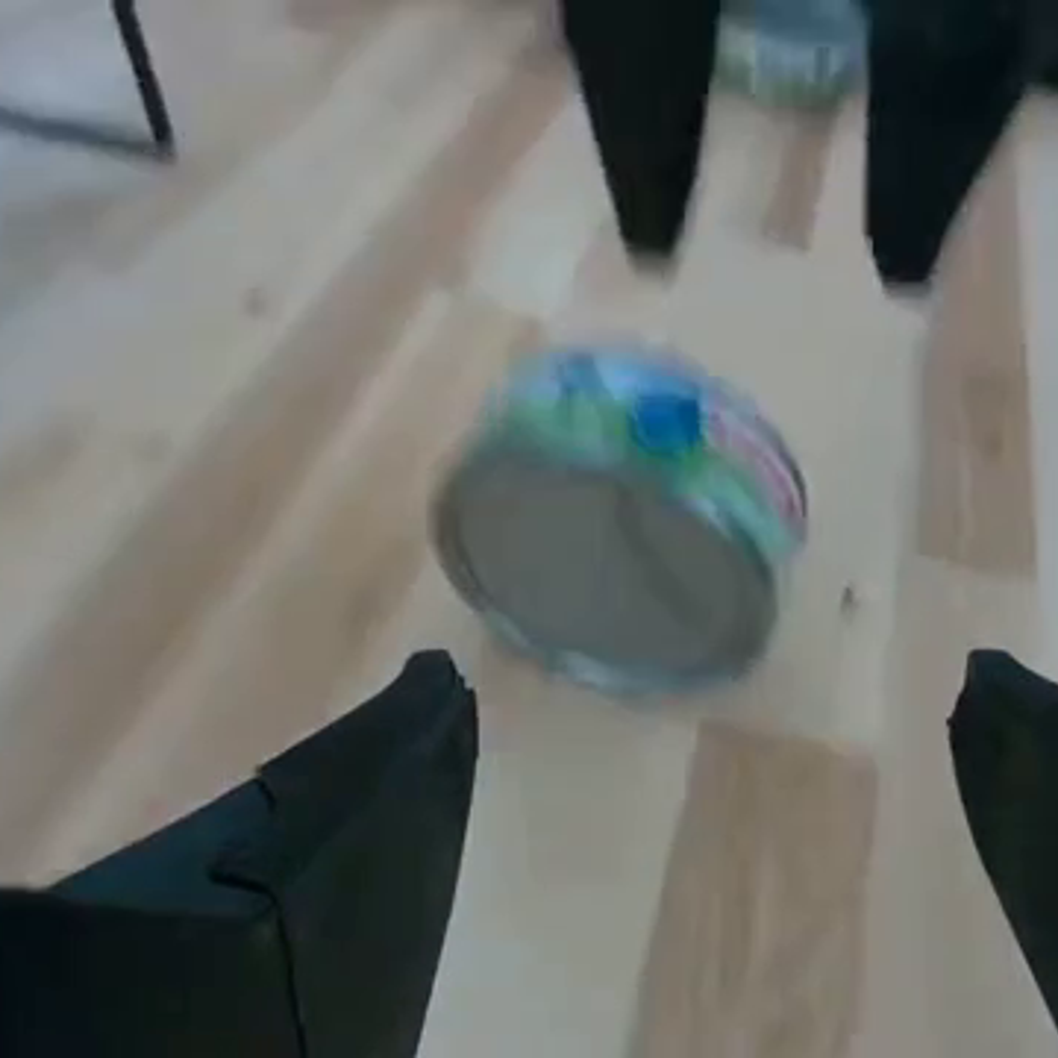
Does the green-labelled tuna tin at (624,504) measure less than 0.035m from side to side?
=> no
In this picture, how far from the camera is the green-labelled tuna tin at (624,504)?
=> Measured from the camera, the green-labelled tuna tin at (624,504) is 196mm away.
